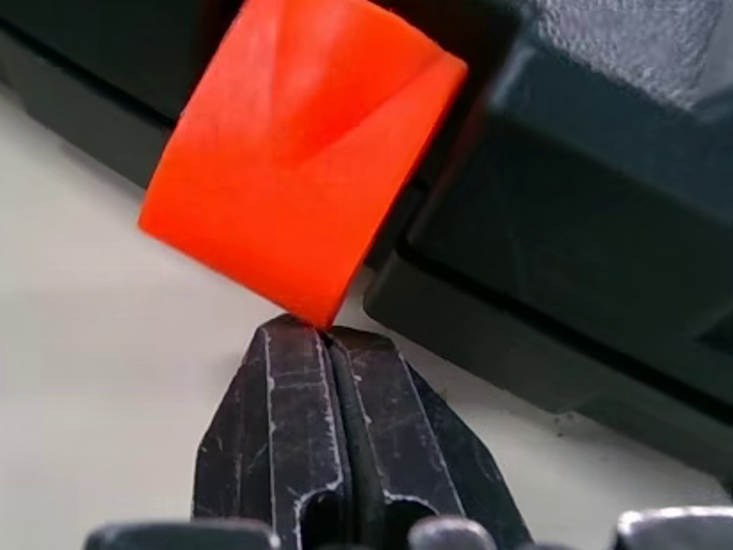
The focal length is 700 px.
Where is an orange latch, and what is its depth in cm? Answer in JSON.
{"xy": [303, 146], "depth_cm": 8.1}
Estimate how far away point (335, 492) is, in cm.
6.4
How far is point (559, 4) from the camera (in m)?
0.074
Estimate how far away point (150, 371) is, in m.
0.128
